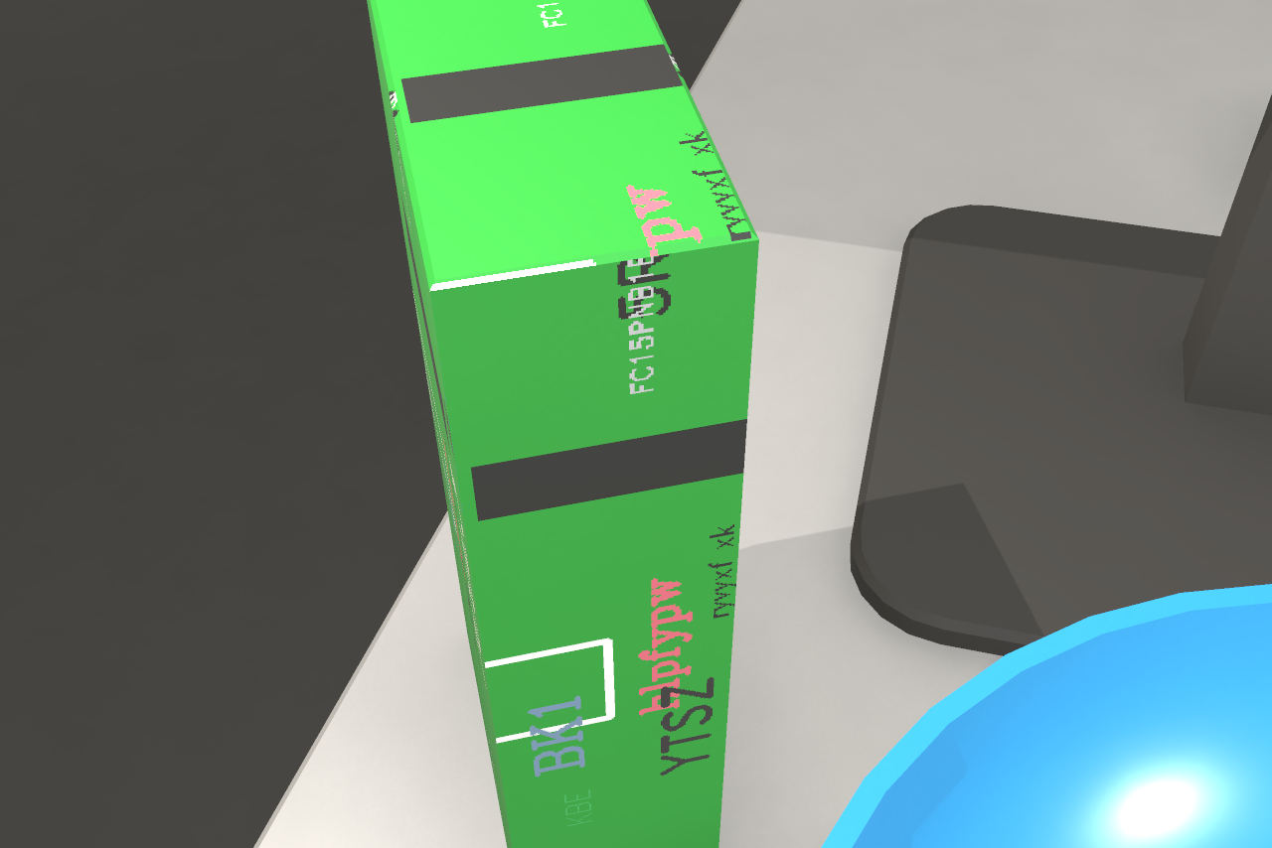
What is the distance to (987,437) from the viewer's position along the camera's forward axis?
385 millimetres

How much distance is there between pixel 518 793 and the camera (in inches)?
9.52

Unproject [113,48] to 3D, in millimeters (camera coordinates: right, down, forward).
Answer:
(-723, -520, 1984)

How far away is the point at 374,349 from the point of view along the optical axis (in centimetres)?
155.2

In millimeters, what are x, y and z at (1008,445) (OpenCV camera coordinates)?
(99, 6, 383)

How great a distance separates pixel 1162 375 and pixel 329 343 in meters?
1.26

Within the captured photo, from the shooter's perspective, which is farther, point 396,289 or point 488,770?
point 396,289

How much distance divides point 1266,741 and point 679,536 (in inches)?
3.30

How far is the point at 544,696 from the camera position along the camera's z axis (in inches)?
8.79

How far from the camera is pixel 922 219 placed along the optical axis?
0.45 metres

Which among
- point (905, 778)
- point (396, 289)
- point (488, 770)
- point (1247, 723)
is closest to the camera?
point (905, 778)

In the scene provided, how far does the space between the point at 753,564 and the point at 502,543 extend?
18.1cm

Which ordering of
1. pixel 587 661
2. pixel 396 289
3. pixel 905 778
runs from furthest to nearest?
pixel 396 289 > pixel 587 661 > pixel 905 778

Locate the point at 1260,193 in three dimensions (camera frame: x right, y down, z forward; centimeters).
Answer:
(15.0, -5.6, 34.5)

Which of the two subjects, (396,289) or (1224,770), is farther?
(396,289)

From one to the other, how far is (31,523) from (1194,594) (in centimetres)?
136.4

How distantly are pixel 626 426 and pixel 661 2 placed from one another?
1.97 meters

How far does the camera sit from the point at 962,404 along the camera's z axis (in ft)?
1.29

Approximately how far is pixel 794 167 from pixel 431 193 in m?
0.33

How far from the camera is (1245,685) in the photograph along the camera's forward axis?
0.632 ft

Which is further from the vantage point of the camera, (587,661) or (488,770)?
(488,770)

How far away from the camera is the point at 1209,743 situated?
19.3 cm

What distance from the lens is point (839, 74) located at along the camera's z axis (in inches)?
20.76
